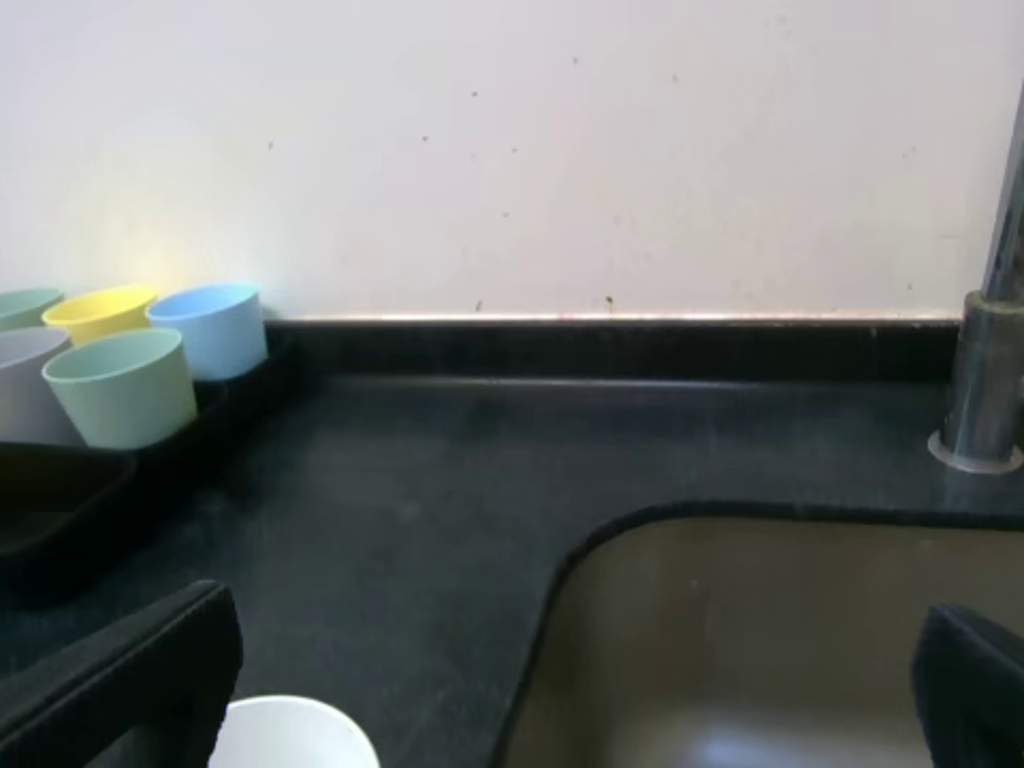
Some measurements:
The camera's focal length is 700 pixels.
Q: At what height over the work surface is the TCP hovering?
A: 0.159 m
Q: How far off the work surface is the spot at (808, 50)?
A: 0.210 m
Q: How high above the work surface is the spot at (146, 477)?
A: 0.031 m
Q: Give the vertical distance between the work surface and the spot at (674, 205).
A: 0.119 m
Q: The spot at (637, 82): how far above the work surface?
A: 0.198 m
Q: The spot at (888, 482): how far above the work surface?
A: 0.000 m
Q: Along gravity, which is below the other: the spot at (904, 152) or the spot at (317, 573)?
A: The spot at (317, 573)
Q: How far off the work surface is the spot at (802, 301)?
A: 0.049 m
